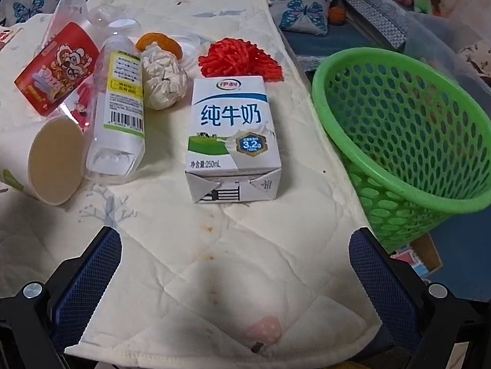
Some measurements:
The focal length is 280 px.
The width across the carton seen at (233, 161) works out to 6.1 cm.
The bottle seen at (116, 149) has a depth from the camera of 19.2 cm.
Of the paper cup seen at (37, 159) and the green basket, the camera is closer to the paper cup.
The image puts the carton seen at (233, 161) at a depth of 18.6 cm.
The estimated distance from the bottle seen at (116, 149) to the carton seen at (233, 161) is 8.5 cm.
